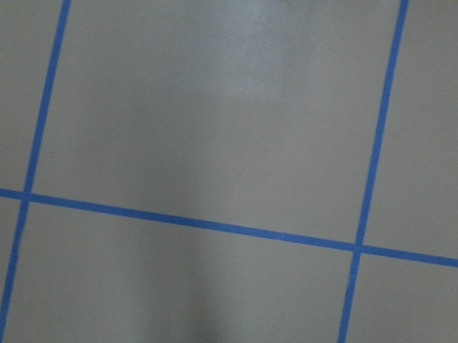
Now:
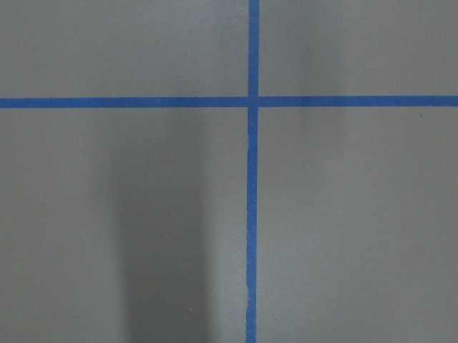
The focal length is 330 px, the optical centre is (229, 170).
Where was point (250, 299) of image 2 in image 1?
out of view
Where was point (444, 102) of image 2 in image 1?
out of view
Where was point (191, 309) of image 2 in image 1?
out of view
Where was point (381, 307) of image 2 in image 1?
out of view
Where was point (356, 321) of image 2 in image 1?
out of view
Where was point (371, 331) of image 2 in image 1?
out of view
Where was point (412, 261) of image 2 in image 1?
out of view
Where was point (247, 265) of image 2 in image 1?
out of view
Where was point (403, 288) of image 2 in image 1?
out of view
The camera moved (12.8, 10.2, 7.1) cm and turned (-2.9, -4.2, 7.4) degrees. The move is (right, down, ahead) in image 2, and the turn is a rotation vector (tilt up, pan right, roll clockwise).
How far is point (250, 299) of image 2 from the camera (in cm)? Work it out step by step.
In image 1: out of view, so can't triangulate
Depth: about 33.5 cm
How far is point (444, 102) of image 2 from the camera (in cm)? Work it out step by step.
In image 1: out of view, so can't triangulate
Depth: about 31.4 cm
